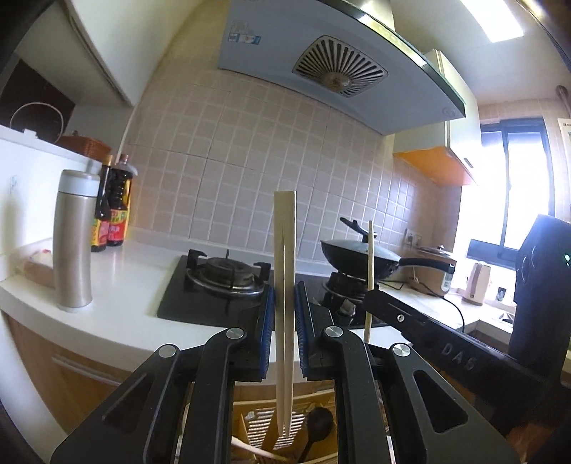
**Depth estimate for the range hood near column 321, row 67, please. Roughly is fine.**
Roughly 62 cm.

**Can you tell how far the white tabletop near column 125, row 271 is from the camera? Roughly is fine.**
It's roughly 40 cm from the lens.

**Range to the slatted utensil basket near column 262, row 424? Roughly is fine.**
Close to 15 cm.

